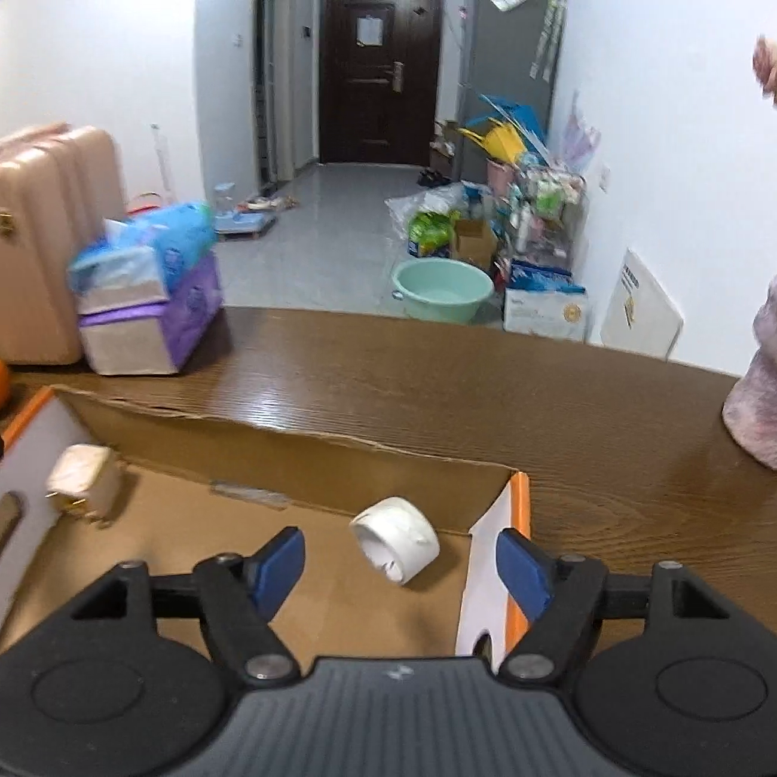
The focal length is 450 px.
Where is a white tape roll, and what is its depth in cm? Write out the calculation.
Location: (395, 539)
Opposite edges: (372, 506), (421, 571)
Size in the image = √((421 - 372)² + (571 - 506)²) = 81 px
Actual size ≈ 4.2 cm
Depth = focal length · actual size / size in the image = 450 · 4.2 / 81 = 23.3 cm
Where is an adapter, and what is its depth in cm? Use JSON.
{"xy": [83, 479], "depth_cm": 24.1}
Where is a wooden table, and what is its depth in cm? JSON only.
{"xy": [519, 394], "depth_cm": 36.9}
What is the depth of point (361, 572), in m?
0.25
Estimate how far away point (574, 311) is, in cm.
145.2
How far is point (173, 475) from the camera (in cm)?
28.7
